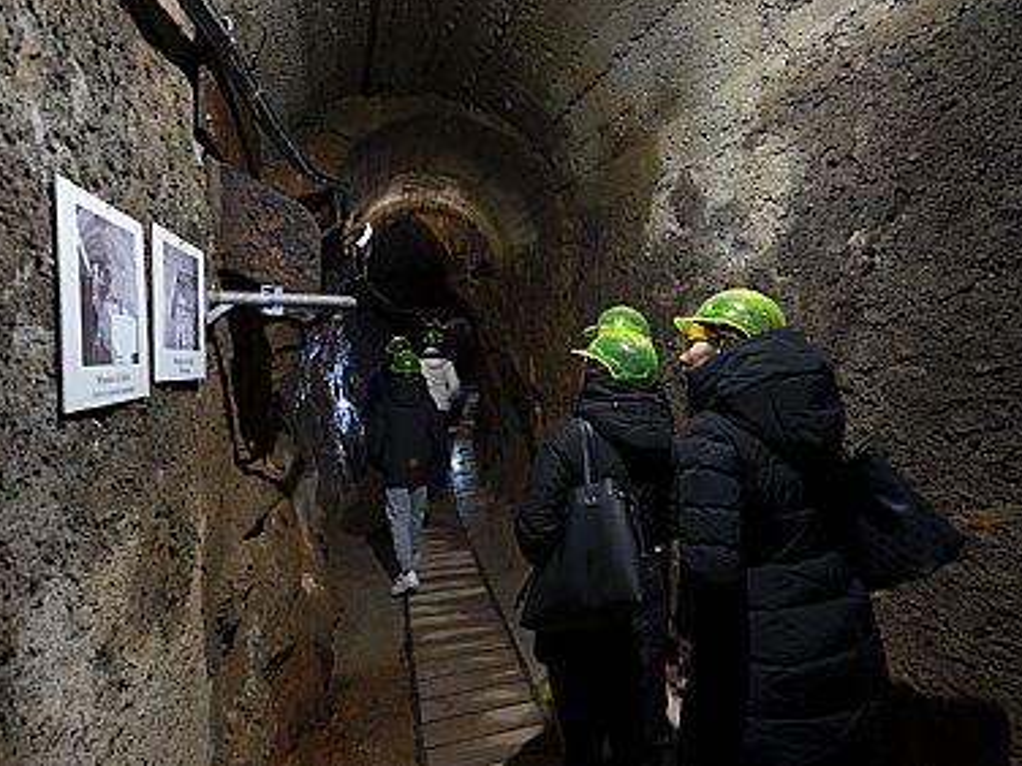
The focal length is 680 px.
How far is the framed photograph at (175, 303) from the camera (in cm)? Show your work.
Opposite edges: (167, 229), (170, 382)
Physical span ≈ 37.5 cm
Span in the image = √((170 - 167)² + (382 - 229)²) = 153 px
Distance from the camera = focal length · physical span / span in the image = 680 · 37.5 / 153 = 166.7 cm
